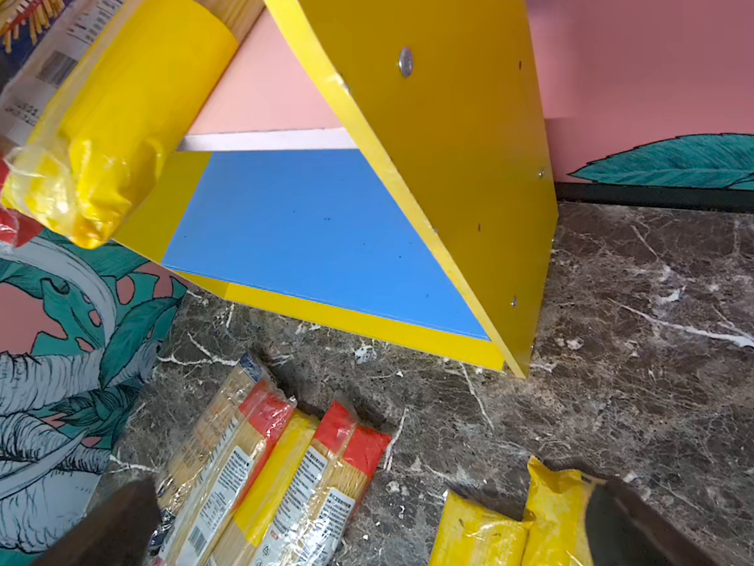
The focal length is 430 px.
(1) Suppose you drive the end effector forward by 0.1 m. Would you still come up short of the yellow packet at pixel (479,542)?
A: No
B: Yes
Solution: B: Yes
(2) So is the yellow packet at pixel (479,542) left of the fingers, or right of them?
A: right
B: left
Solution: A: right
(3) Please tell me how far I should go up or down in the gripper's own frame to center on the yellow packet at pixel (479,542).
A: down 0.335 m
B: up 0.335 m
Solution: A: down 0.335 m
